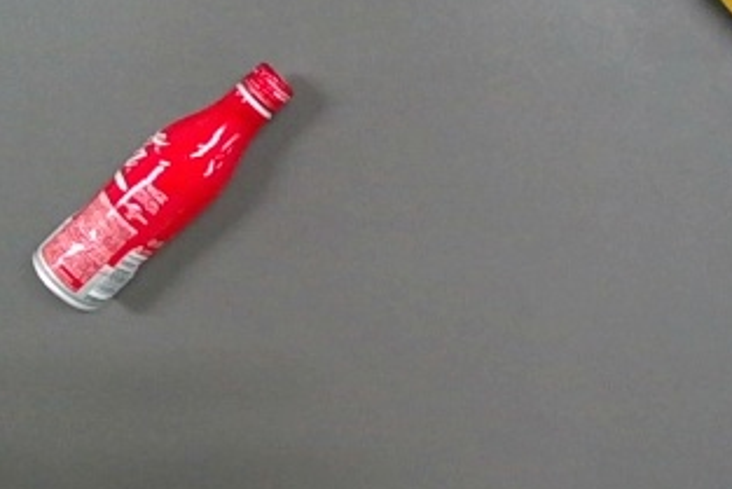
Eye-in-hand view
Tell me the width of the bottle in the real world.

5.0cm

Please tell me how long the bottle is.

18.7cm

From the camera, how far is the bottle?

52.7cm

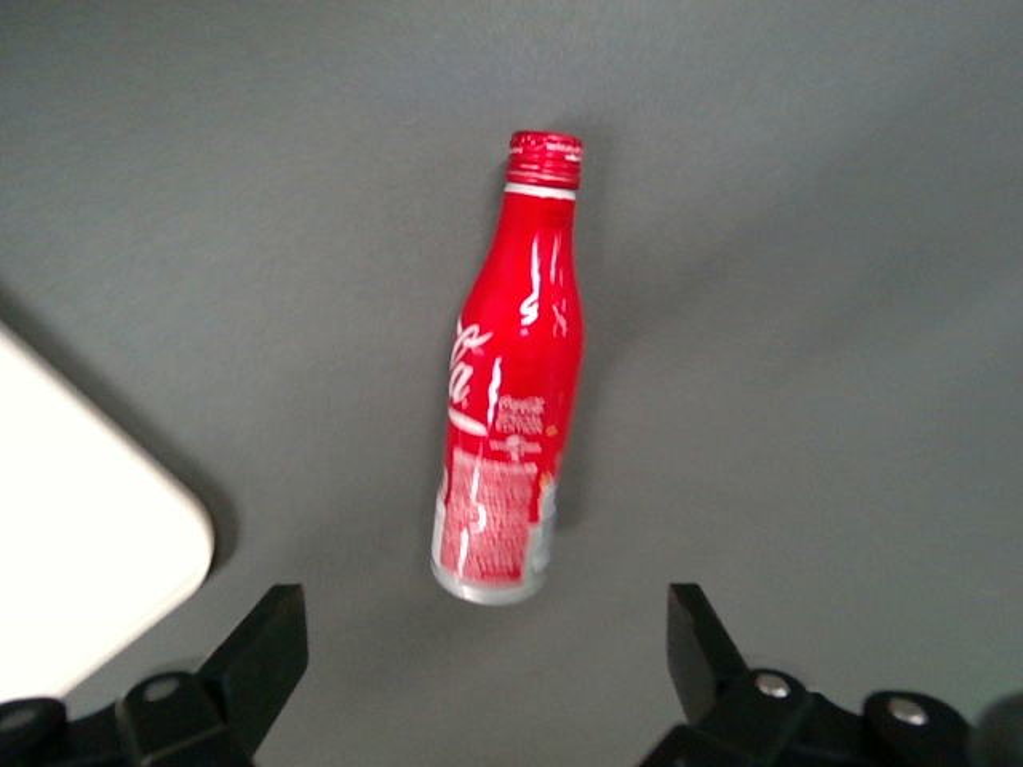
From the camera, how far is the bottle?

21.2cm

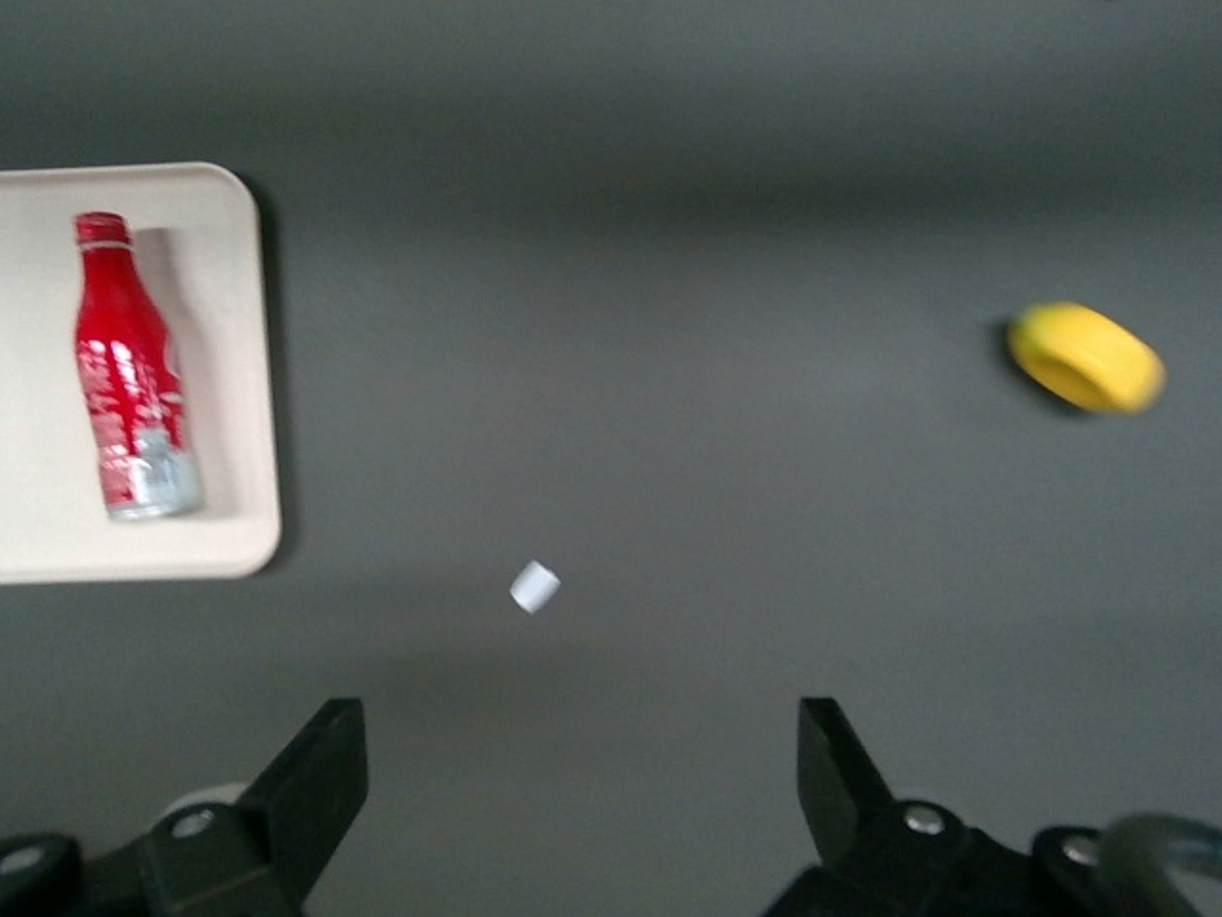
From the camera, how far is the bottle?

44.6cm

